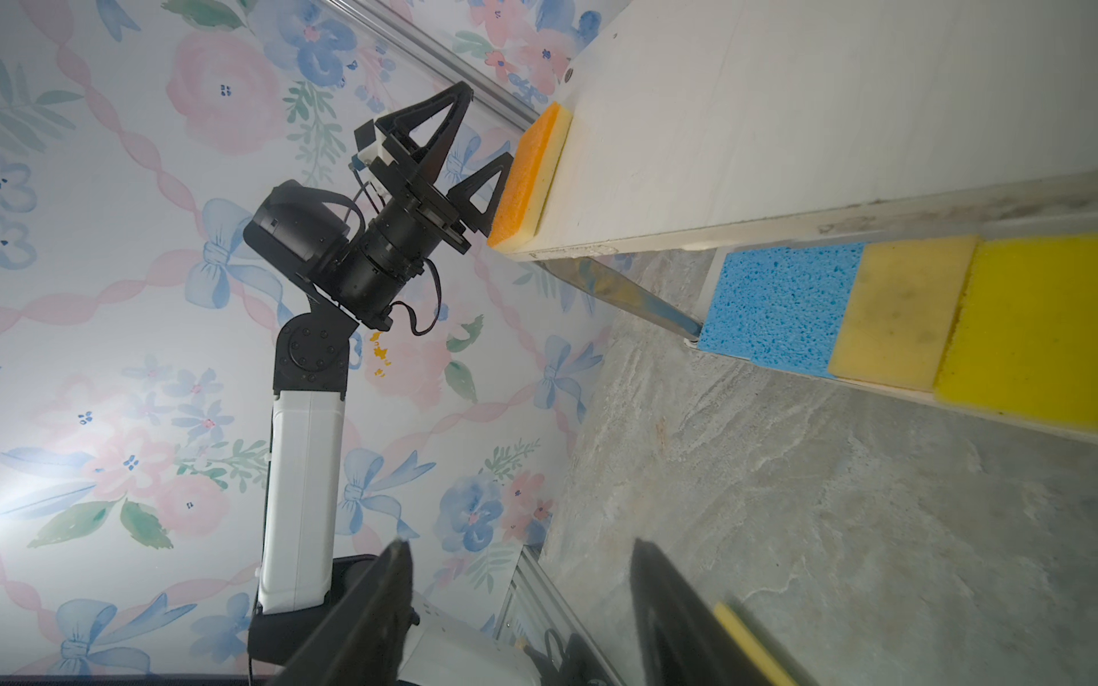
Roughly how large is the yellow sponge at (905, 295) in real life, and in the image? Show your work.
Physical size ~ 11.5 cm
Edges: (879, 383), (922, 239)
Apparent size = sqrt((922 - 879)**2 + (383 - 239)**2) = 150 px
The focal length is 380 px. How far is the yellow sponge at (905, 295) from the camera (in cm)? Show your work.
Depth = focal length * physical size / apparent size = 380 * 11.5 / 150 = 29.1 cm
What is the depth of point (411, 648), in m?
0.384
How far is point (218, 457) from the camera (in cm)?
56.5
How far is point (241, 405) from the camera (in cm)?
56.8
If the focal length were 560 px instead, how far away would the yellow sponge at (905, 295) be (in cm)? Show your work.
Depth = focal length * physical size / apparent size = 560 * 11.5 / 150 = 42.9 cm
